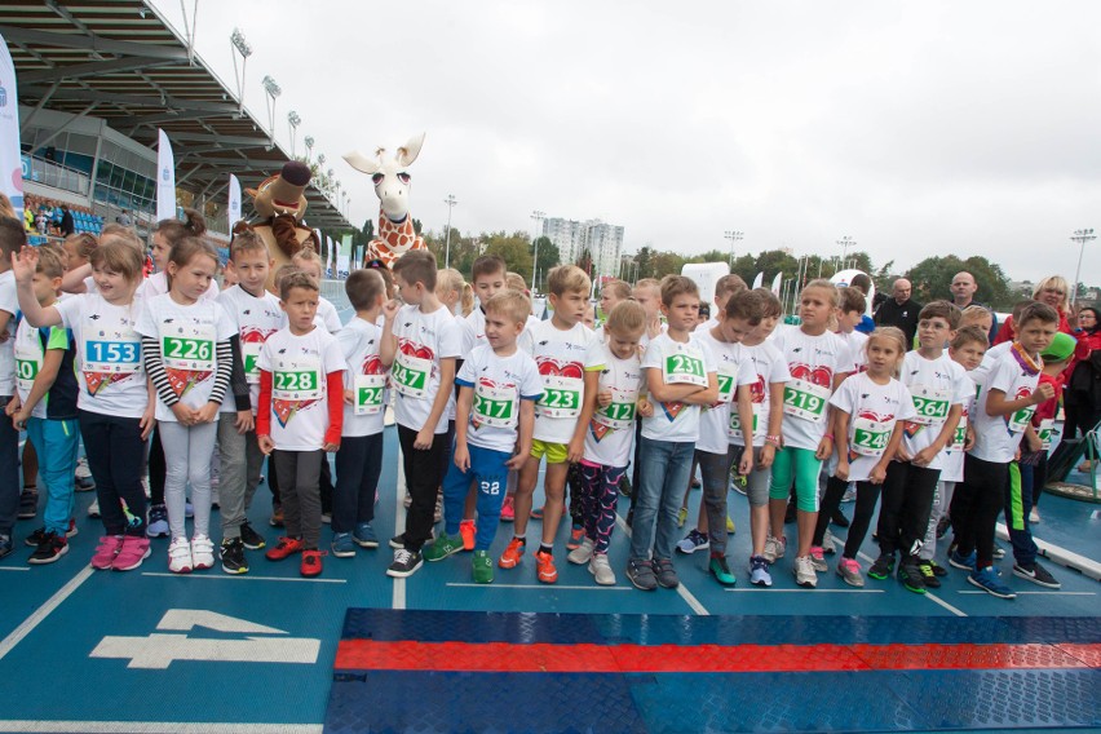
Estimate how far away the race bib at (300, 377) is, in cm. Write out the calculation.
Edges: (272, 380), (323, 380)
Physical size ≈ 25.6 cm
Size in pixels = 323 - 272 = 51 px
Focal length ≈ 610 px
Distance = focal length × physical size / size in pixels = 610 × 25.6 / 51 = 306.2 cm
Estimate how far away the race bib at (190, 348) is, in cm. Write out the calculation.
Edges: (160, 345), (215, 345)
Physical size ≈ 27.0 cm
Size in pixels = 215 - 160 = 55 px
Distance = focal length × physical size / size in pixels = 610 × 27.0 / 55 = 299.5 cm
